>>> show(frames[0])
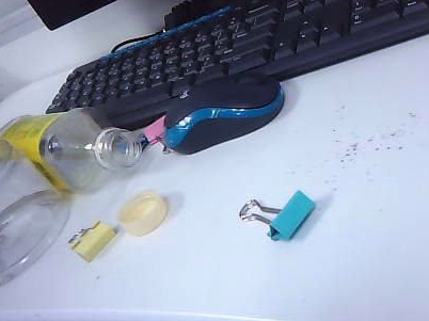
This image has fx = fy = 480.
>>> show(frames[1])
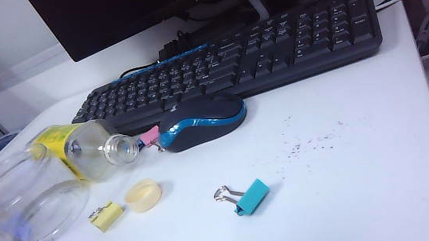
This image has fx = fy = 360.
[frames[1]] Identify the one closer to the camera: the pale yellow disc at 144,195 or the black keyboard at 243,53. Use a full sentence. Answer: Of the pale yellow disc at 144,195 and the black keyboard at 243,53, the one in front from the camera's view is the pale yellow disc.
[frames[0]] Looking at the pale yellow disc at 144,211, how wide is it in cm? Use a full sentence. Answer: Edge to edge, the pale yellow disc at 144,211 spans 3.3 cm.
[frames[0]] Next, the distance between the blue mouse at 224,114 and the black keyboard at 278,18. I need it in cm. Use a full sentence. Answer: Between the blue mouse at 224,114 and the black keyboard at 278,18, the distance is 13.2 cm.
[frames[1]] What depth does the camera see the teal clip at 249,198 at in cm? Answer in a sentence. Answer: The distance between the camera and the teal clip at 249,198 comes out to 24.7 cm.
